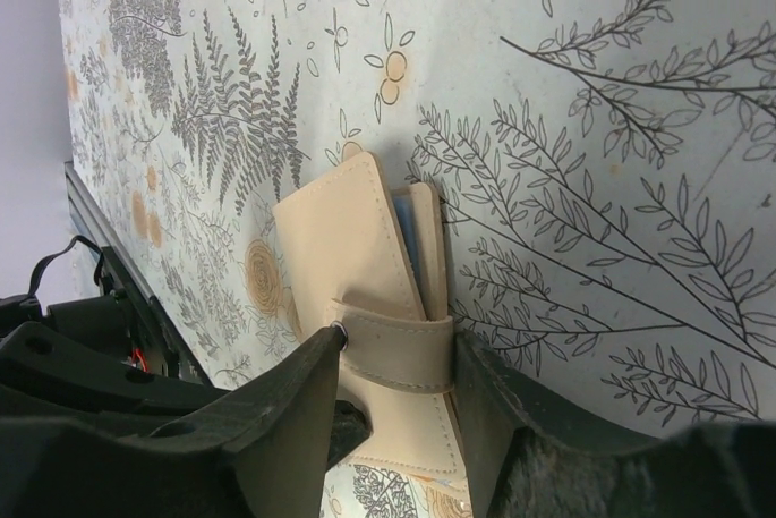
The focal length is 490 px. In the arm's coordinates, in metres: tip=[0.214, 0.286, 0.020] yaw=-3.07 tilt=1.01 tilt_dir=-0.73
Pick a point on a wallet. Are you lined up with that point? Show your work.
Wallet: at (359, 288)
Going straight down, the gripper lands at: (396, 337)
Gap right in the picture ≈ -0.021 m
Gap up in the picture ≈ 0.012 m
Picture right, in the arm's axes = (cos(yaw), sin(yaw)) = (cos(-3.07), sin(-3.07)) = (-0.997, -0.072)
Picture up, in the arm's axes = (-sin(yaw), cos(yaw)) = (0.072, -0.997)
Move = gap right · picture right + gap up · picture up = -0.021 · (-0.997, -0.072) + 0.012 · (0.072, -0.997) = (0.022, -0.010) m
Goal = tip + move = (0.214, 0.286) + (0.022, -0.010) = (0.236, 0.276) m
Length of the move = √(0.022² + (-0.010)²) = 0.024 m
Lined up (within 0.02 m)? 0.024 ≥ 0.02, so no
